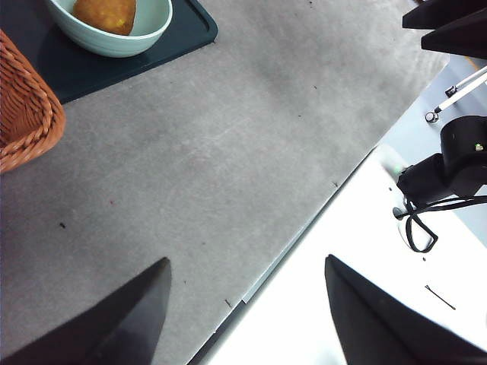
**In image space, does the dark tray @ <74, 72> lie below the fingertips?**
No.

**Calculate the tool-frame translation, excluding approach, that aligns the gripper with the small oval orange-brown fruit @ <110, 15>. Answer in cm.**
It's 13.5 centimeters to the left and 10.5 centimeters up.

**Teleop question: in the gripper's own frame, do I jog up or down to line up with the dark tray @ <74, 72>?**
In the tool frame, the vertical direction toward the dark tray @ <74, 72> is up.

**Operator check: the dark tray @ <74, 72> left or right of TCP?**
The answer is left.

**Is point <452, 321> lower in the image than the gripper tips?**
Yes.

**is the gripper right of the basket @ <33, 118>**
yes

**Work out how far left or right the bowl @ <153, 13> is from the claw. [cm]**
10.5 centimeters to the left, more or less.

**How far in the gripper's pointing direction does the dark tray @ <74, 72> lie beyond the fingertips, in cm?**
I'd say 25.5 centimeters.

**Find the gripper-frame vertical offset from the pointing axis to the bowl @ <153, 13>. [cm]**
For the arm to point straight at the bowl @ <153, 13>, its up/down shift in the gripper's own frame is 11.2 centimeters up.

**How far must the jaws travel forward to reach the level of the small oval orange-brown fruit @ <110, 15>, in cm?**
Around 26.7 centimeters forward.

